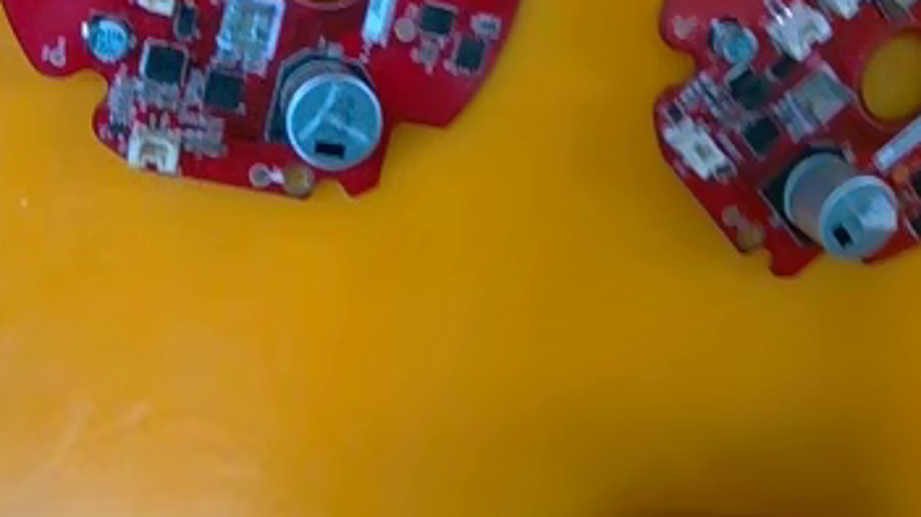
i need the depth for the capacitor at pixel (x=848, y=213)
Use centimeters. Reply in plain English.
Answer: Seen from the camera, the capacitor at pixel (x=848, y=213) lies at a depth of 19 cm.
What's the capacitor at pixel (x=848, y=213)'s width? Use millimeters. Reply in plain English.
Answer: The estimated width of the capacitor at pixel (x=848, y=213) is 15 mm.
